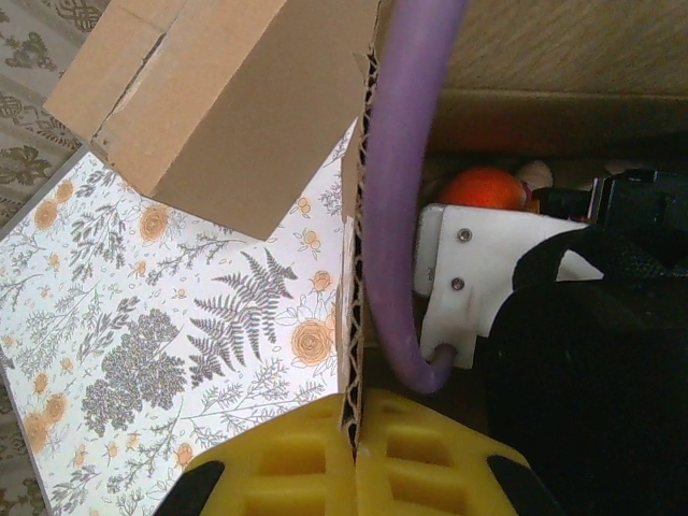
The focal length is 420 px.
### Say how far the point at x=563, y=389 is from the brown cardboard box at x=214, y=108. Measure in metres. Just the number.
0.255

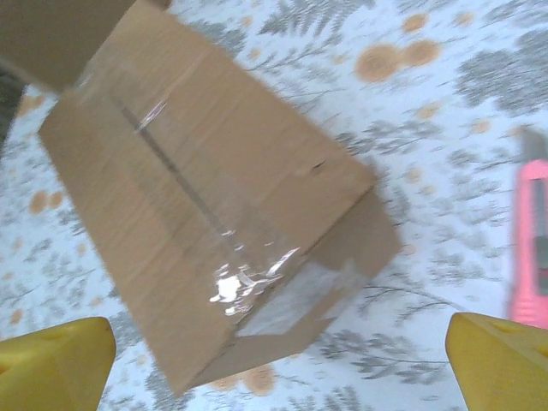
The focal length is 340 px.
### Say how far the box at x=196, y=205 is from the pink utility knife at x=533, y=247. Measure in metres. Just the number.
0.248

